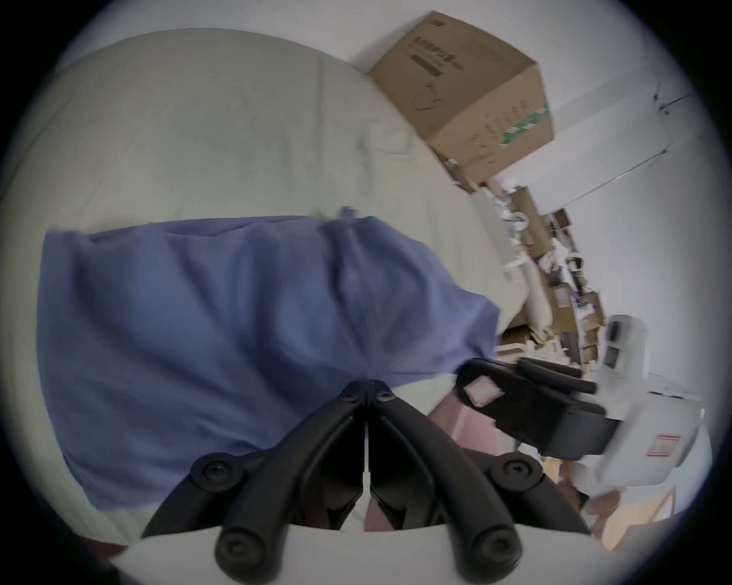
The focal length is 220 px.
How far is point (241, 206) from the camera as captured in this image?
0.490ft

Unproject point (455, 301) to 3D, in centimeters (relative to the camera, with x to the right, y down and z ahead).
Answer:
(7.8, 0.7, 18.2)

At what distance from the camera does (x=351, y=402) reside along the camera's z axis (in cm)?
8.4

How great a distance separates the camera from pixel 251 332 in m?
0.128

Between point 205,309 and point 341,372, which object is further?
point 341,372

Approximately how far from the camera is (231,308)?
0.123m

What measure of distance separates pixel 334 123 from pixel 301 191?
0.633 feet

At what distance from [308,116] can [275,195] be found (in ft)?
0.622

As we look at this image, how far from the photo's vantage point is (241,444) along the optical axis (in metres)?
0.102

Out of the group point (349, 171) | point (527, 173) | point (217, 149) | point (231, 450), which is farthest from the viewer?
point (527, 173)

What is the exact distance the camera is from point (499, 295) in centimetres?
47.4

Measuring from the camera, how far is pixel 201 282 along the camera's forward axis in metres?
0.112

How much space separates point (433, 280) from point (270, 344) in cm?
13.4

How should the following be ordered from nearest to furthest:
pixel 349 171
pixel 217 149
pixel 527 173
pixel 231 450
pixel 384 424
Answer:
pixel 384 424, pixel 231 450, pixel 217 149, pixel 349 171, pixel 527 173

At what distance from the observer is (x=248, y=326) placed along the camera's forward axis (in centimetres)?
12.7

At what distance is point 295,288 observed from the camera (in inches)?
5.59

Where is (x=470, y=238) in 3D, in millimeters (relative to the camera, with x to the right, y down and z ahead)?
(240, -127, 456)

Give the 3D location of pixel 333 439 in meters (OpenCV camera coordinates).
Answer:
(-0.011, 0.051, 0.064)

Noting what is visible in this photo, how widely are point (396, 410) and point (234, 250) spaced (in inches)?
5.37

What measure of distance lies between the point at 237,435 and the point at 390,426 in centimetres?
10.5

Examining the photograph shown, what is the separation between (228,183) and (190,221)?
53 mm

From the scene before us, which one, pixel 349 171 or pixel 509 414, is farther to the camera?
pixel 349 171

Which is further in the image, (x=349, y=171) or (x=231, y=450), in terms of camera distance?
(x=349, y=171)
